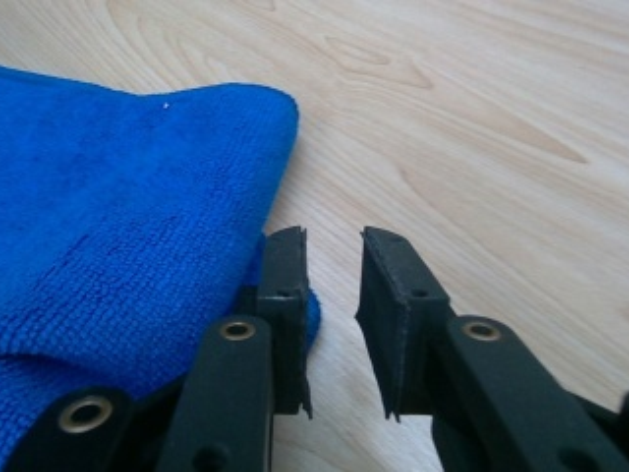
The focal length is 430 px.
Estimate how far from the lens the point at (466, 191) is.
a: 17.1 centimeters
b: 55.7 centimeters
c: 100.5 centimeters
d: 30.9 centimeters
a
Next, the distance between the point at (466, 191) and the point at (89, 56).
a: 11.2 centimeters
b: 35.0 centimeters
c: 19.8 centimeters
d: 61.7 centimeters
c
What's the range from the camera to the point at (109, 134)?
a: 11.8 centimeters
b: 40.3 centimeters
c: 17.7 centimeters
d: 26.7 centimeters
c
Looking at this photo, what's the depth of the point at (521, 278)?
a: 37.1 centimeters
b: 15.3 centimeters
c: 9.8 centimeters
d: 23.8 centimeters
b
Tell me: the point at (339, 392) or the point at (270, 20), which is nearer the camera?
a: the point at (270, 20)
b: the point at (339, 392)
b
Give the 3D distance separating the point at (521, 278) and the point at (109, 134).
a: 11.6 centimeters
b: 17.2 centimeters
b
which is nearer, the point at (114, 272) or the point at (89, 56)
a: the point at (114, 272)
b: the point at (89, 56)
a
